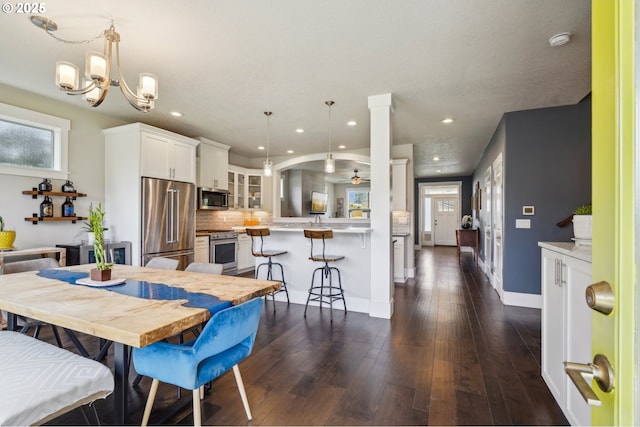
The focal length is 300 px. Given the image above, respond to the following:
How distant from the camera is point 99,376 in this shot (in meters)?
1.31

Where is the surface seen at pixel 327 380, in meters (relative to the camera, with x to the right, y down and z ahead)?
(0.05, 1.21, 2.15)

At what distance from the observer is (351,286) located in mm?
3877

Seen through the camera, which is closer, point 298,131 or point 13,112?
point 13,112

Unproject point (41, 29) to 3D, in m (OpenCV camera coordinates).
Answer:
(-2.20, -1.45, 2.34)

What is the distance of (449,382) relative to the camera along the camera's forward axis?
213cm

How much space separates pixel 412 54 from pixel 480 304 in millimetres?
3326

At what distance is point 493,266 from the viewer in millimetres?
5320

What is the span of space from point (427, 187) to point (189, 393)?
10.8 meters

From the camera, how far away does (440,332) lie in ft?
10.1

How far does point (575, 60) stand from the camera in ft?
8.94

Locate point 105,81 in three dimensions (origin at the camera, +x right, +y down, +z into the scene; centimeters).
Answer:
(-147, -90, 202)

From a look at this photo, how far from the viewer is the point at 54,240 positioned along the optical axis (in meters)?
3.82

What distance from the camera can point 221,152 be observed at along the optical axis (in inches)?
235

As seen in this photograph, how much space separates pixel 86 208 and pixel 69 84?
9.14ft

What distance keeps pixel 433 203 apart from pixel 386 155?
924cm

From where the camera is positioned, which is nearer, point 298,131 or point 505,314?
point 505,314

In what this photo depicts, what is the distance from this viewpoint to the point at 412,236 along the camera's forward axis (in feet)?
20.3

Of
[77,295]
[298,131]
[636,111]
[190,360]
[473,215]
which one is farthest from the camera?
[473,215]

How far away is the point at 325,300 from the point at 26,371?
311 centimetres

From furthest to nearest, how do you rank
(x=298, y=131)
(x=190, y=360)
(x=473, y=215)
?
(x=473, y=215), (x=298, y=131), (x=190, y=360)

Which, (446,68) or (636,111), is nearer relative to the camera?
(636,111)

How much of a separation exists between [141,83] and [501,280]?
4937 mm
